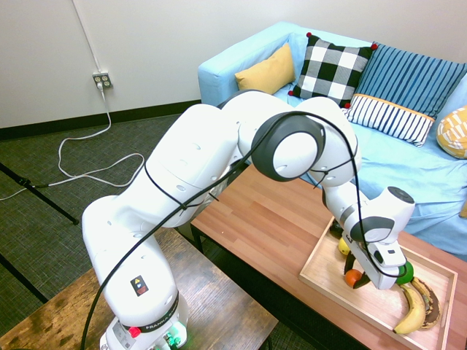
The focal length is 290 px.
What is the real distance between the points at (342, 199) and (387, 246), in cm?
17.0
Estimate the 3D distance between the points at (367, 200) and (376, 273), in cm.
21.1
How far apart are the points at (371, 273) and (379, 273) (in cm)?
3.3
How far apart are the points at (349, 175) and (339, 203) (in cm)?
21.7
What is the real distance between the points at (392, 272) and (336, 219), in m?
0.19
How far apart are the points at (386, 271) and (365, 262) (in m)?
0.08
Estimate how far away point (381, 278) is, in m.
0.74
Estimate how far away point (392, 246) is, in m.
0.75
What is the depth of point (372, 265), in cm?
78.2
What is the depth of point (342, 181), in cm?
54.0
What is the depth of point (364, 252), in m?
0.82
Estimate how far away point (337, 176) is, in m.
0.53
